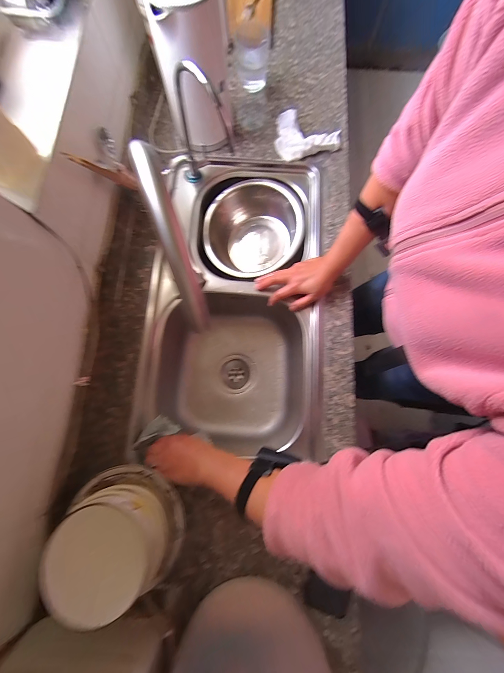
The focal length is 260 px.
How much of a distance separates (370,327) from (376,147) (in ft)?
6.05

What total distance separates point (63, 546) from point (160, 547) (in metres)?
0.13

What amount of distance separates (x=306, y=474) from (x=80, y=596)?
33.5cm

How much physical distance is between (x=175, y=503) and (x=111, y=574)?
120 millimetres

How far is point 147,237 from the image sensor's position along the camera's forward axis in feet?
2.06

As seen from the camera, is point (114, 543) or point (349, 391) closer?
point (114, 543)

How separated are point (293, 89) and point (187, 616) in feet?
4.08

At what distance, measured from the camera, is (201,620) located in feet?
1.41

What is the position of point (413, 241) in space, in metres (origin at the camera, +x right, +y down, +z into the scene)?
(0.161, -0.095, 0.256)

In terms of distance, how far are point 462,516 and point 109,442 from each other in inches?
22.60

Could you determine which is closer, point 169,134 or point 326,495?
point 326,495

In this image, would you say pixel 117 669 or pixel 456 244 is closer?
pixel 456 244

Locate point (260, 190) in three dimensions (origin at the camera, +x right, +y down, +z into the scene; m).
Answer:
(0.025, -0.404, 0.711)

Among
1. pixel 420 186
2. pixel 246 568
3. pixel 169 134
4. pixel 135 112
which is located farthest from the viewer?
pixel 169 134

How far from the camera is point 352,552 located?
22.2cm

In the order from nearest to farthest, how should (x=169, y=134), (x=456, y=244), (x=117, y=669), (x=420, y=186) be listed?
(x=456, y=244)
(x=420, y=186)
(x=117, y=669)
(x=169, y=134)

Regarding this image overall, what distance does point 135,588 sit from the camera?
1.158 feet

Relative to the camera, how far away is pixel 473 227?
206 millimetres

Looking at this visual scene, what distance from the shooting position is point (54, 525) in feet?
1.44

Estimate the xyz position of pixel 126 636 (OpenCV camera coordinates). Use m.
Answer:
(-0.196, 0.469, 0.402)

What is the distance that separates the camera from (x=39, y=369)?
0.50 metres

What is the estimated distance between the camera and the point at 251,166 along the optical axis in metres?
0.69

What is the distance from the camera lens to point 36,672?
344mm
